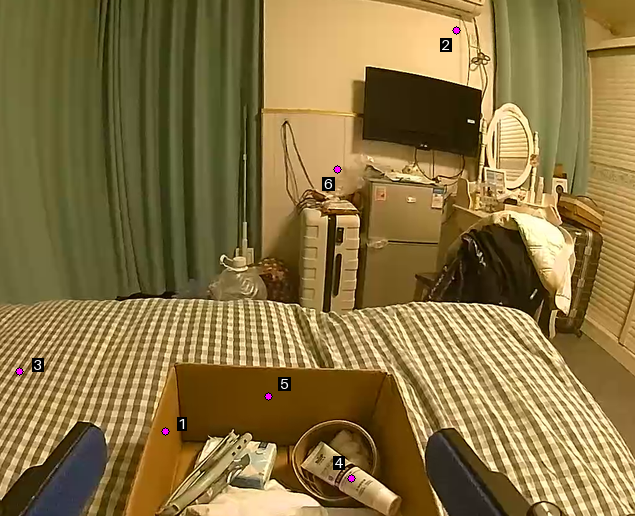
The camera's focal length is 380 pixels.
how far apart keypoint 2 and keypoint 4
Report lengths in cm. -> 248.5
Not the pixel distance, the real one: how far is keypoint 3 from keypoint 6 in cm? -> 192.1
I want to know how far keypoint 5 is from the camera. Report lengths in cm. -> 35.3
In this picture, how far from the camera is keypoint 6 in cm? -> 214.2
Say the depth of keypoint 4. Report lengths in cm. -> 28.6
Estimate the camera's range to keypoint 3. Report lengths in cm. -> 42.6
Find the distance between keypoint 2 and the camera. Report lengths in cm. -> 197.1
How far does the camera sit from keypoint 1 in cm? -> 28.6
